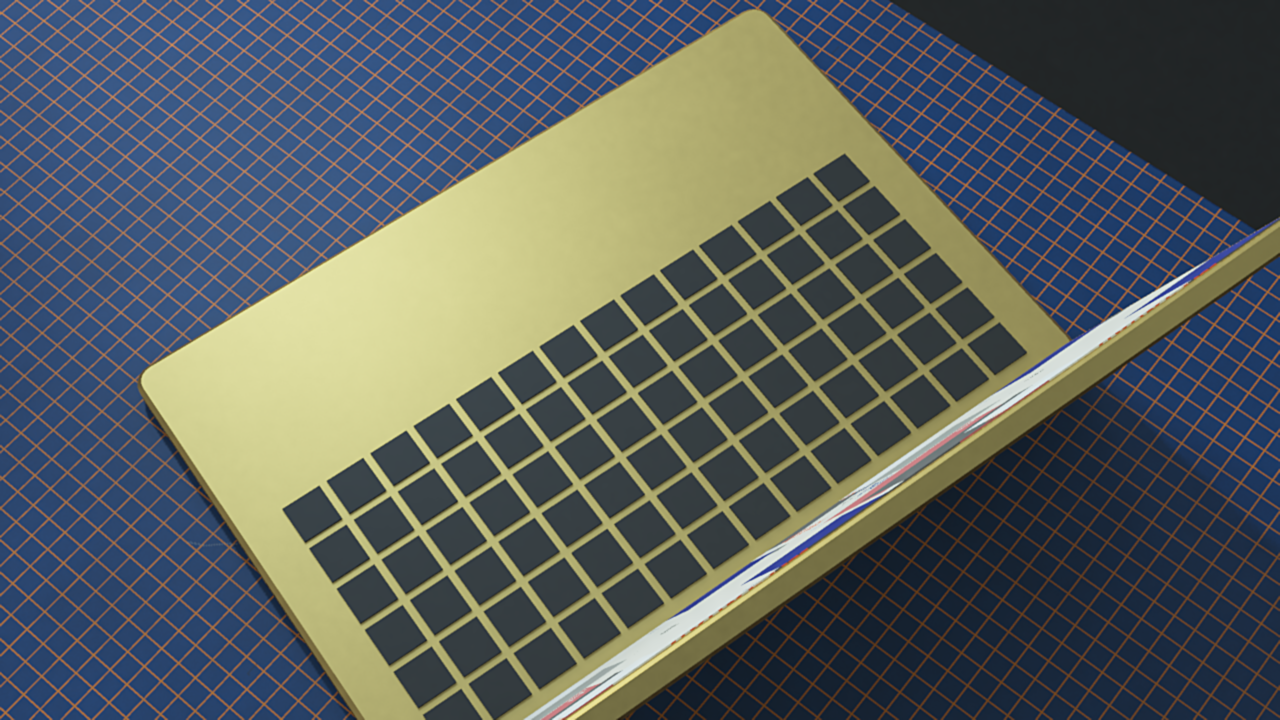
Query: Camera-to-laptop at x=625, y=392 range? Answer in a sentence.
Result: The laptop at x=625, y=392 has a depth from the camera of 705 mm.
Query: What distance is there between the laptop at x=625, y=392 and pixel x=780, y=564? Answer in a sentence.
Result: The real-world distance between the laptop at x=625, y=392 and pixel x=780, y=564 is approximately 207 mm.
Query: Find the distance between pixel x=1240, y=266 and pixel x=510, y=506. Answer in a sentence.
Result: The distance from pixel x=1240, y=266 to pixel x=510, y=506 is 278 mm.
